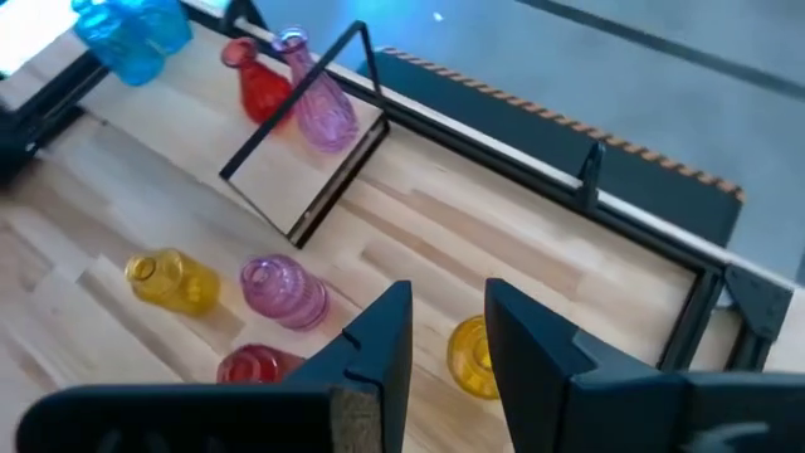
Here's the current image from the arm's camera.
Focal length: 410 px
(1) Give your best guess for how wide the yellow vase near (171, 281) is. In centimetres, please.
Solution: 5.9 cm
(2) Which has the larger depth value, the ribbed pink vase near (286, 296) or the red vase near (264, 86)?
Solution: The red vase
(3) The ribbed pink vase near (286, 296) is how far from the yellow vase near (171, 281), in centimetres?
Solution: 13.1 cm
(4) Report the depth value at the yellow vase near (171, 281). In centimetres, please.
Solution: 41.4 cm
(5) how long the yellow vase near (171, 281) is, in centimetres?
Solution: 10.3 cm
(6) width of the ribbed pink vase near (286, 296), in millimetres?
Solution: 56 mm
